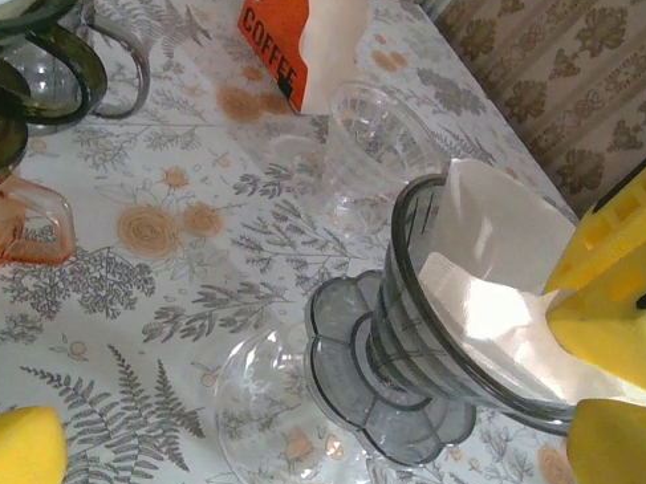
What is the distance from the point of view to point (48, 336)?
263mm

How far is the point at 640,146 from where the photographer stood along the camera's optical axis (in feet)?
2.321

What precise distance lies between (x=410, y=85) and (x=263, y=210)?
359 mm

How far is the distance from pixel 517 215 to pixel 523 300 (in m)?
0.074

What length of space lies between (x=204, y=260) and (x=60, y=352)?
0.109m

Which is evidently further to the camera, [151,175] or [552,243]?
[151,175]

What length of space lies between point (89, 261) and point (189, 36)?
270mm

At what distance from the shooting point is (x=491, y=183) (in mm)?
223

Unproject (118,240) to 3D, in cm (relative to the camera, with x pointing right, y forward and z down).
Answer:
(-12.7, 31.6, -0.1)

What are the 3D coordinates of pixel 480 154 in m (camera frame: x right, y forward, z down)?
(0.202, 0.666, -0.112)

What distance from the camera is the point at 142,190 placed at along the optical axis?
348mm

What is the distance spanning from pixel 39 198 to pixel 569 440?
218 millimetres

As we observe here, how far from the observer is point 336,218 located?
439 mm

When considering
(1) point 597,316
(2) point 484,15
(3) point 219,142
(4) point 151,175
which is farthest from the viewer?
(2) point 484,15

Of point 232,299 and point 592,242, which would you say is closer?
point 592,242

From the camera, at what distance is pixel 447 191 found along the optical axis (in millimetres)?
213

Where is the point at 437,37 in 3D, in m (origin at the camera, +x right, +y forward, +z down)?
(0.182, 0.825, -0.326)

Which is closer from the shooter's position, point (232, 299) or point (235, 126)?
point (232, 299)

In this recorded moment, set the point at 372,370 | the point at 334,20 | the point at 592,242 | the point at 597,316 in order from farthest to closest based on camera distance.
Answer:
1. the point at 334,20
2. the point at 372,370
3. the point at 592,242
4. the point at 597,316

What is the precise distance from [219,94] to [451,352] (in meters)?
0.356

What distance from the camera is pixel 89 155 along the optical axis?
13.36 inches

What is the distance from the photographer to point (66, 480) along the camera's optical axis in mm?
233

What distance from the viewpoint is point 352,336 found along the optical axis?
23.9 cm
